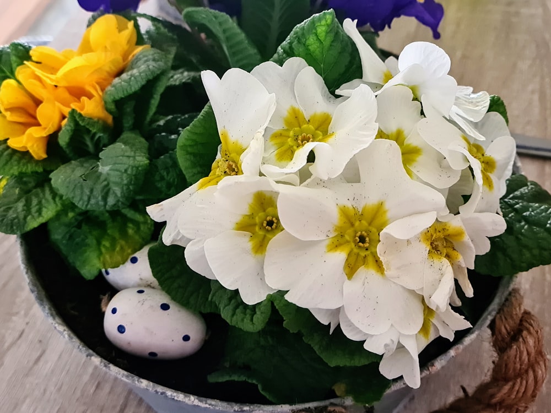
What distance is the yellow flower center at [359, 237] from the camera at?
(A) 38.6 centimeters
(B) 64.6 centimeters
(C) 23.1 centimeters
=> C
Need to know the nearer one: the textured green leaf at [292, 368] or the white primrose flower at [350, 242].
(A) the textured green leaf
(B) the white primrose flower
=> B
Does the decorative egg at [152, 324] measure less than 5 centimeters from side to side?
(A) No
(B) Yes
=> B
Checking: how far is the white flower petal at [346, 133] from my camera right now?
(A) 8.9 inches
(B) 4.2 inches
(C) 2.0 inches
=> A
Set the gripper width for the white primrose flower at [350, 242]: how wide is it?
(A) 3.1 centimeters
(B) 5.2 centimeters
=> B
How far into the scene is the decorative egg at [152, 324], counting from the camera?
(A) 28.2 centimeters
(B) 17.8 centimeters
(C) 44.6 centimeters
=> A
